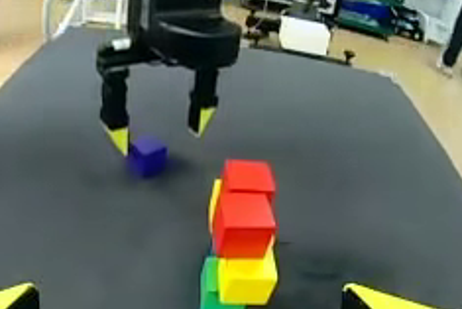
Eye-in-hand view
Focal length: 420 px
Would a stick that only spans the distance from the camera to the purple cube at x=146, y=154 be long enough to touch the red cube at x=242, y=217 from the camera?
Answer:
yes
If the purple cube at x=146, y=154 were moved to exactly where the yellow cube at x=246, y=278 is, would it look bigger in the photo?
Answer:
yes
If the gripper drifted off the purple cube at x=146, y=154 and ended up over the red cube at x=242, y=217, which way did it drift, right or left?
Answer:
right
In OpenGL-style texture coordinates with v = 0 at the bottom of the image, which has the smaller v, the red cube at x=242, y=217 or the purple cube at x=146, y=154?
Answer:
the red cube
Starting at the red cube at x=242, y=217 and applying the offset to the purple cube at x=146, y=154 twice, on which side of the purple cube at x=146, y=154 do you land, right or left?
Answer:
left
